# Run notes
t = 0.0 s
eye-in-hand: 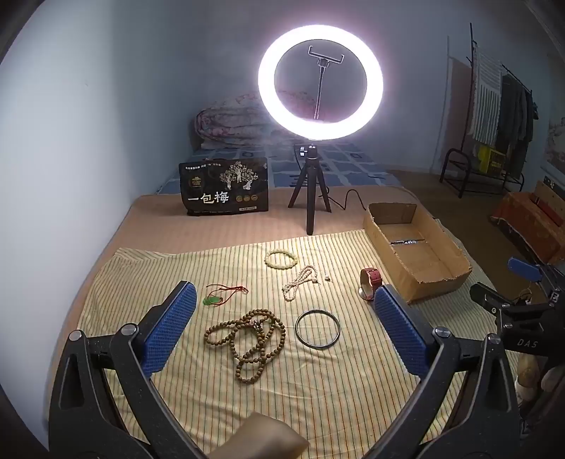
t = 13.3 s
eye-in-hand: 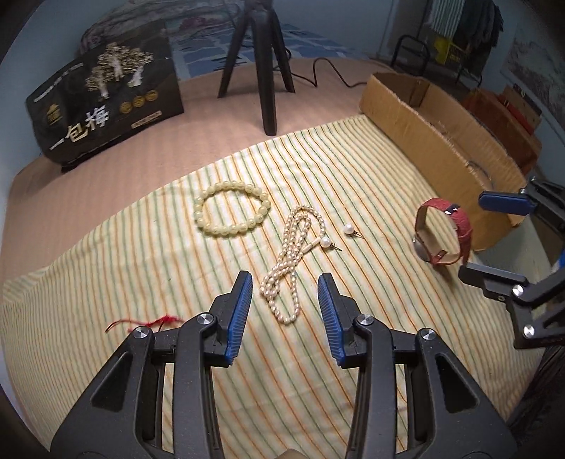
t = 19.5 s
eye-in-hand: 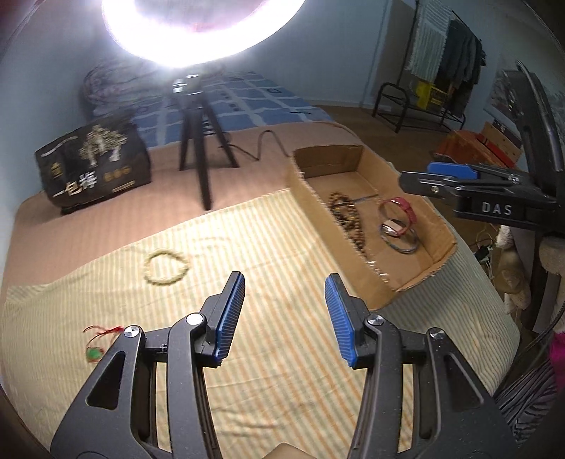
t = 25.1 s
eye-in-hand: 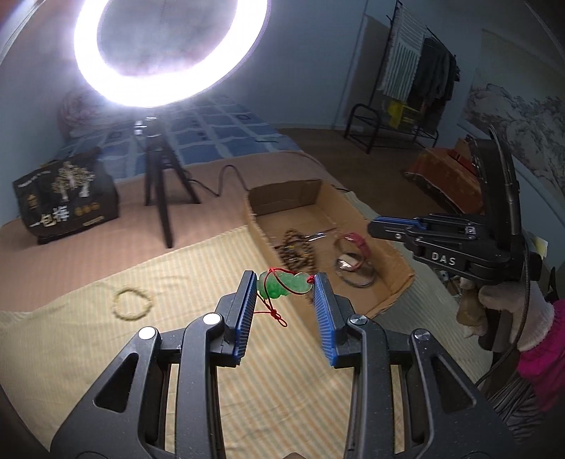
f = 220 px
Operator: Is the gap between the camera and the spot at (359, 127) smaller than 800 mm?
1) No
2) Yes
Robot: 1) No
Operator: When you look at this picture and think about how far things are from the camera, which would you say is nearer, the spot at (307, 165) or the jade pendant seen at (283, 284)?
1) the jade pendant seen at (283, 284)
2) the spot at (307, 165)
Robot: 1) the jade pendant seen at (283, 284)
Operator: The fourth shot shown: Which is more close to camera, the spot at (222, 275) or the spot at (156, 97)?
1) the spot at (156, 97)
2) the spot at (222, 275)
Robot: 1) the spot at (156, 97)
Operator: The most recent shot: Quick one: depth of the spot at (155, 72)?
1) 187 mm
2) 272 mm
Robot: 1) 187 mm
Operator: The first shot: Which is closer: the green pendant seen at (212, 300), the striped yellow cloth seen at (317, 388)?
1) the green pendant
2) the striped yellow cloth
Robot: 2) the striped yellow cloth
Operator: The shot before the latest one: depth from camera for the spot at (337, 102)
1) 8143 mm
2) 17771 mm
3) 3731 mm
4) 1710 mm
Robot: 4) 1710 mm
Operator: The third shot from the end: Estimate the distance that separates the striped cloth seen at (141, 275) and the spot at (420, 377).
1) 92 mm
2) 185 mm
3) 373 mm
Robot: 2) 185 mm
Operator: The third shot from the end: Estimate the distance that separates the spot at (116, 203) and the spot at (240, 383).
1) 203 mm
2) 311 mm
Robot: 1) 203 mm
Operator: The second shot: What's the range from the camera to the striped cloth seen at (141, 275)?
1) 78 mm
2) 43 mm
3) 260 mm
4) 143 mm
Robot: 4) 143 mm
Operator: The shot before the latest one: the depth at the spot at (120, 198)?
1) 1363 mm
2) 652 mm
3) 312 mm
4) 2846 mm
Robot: 3) 312 mm
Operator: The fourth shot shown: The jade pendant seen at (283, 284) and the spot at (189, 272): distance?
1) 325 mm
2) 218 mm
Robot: 2) 218 mm
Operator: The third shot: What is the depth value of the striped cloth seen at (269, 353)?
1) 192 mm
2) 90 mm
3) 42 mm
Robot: 1) 192 mm
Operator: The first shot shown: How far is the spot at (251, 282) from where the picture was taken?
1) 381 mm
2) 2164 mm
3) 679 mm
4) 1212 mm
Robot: 1) 381 mm
